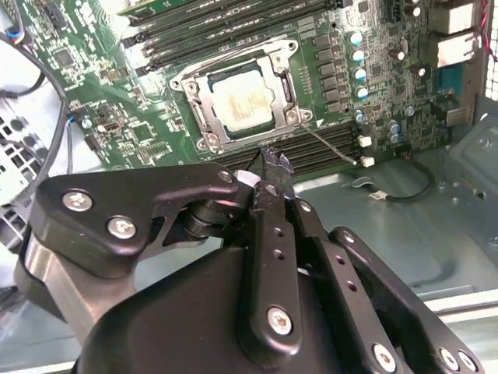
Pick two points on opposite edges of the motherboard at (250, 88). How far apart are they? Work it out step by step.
Physical size ≈ 31.0 cm
Endpoints: (64, 88), (461, 88)
Size in the image = 461 − 64 = 397 px
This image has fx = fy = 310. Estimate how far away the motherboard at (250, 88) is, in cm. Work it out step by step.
Distance from the camera = focal length × physical size / size in the image = 310 × 31.0 / 397 = 24.2 cm
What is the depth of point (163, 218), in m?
0.09
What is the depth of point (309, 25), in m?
0.22
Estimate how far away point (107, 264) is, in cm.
6.5
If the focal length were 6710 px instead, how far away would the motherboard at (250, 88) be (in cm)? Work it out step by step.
Distance from the camera = focal length × physical size / size in the image = 6710 × 31.0 / 397 = 524.0 cm
